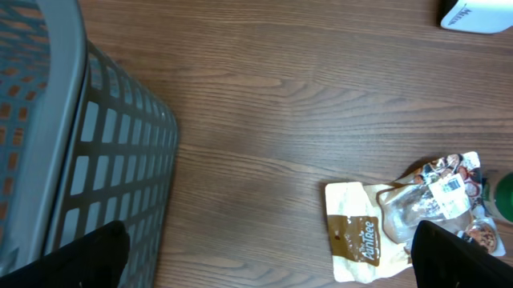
<question>Which object has the larger distance to the gripper's fingertips, the green-lidded jar or the packet?</question>
<answer>green-lidded jar</answer>
<question>Is 100 mm of forward travel enough to carry the fingertips beyond the point where they line up with the grey basket near (90, 130)? Yes or no?</question>
<answer>yes</answer>
<question>For alignment with the gripper, which side of the frame should the grey basket near (90, 130) be shifted toward?</question>
<answer>right</answer>
<question>In this photo, would you say the green-lidded jar is down or up from the grey basket near (90, 130)?</question>
<answer>down</answer>
